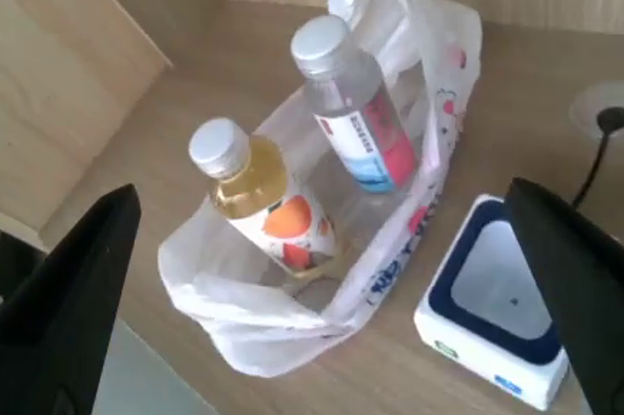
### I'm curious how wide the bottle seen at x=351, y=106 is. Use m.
0.053 m

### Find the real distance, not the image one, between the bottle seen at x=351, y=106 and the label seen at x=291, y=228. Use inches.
4.2 in

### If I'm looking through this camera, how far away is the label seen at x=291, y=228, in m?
0.378 m

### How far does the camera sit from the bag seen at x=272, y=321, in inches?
14.2 in

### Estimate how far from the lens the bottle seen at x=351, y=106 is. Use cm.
32.7 cm

